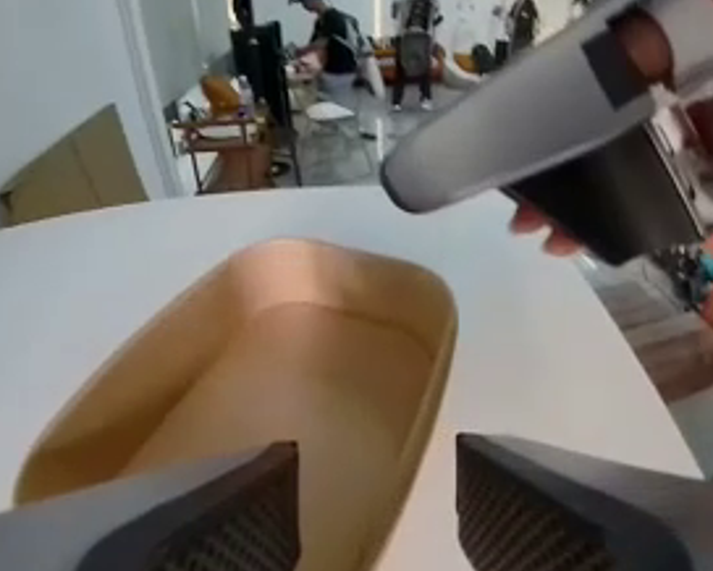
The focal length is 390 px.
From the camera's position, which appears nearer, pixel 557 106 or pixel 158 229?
pixel 557 106

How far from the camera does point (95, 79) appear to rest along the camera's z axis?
0.892 meters

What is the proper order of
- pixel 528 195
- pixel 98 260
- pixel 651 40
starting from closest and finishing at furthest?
pixel 651 40, pixel 528 195, pixel 98 260

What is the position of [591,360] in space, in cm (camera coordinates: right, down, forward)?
(12.2, 4.0, 18.9)

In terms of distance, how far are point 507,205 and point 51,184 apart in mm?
855

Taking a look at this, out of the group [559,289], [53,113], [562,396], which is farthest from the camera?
[53,113]

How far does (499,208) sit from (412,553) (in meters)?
0.264

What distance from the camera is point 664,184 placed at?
120mm

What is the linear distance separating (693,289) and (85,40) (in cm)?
240.5

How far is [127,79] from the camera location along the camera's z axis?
1089 millimetres

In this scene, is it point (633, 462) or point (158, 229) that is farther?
point (158, 229)

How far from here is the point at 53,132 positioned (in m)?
0.714

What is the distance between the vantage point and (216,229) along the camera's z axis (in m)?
0.313

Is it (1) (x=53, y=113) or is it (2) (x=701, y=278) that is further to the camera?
(2) (x=701, y=278)

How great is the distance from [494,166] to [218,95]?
7.391 feet

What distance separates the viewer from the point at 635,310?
1472mm

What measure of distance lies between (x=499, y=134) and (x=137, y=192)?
1278 mm

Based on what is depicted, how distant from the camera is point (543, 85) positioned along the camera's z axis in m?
0.088

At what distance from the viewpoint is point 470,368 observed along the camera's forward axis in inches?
7.57

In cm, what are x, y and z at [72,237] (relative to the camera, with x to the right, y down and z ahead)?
(-27.0, -4.3, 32.7)

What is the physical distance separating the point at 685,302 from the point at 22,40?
2396mm

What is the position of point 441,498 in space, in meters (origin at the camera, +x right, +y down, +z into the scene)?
(0.033, 0.084, 0.144)

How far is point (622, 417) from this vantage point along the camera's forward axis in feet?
0.528
